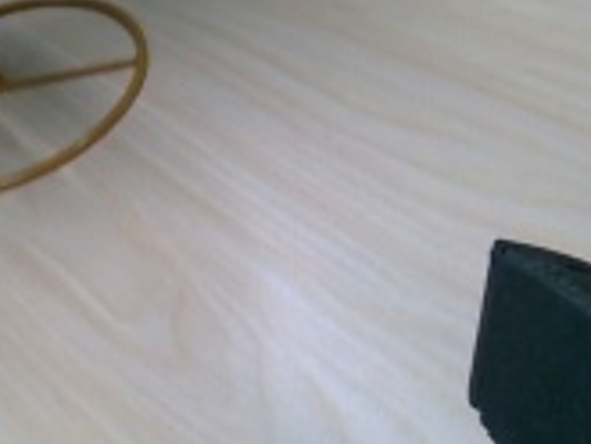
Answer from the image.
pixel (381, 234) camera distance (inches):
11.6
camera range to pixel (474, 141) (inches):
12.6
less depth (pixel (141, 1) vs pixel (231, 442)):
pixel (231, 442)
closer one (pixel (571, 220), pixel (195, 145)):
pixel (571, 220)
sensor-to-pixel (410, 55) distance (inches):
14.1
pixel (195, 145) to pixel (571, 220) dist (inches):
5.8
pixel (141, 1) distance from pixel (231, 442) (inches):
10.5
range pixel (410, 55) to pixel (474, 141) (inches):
2.4
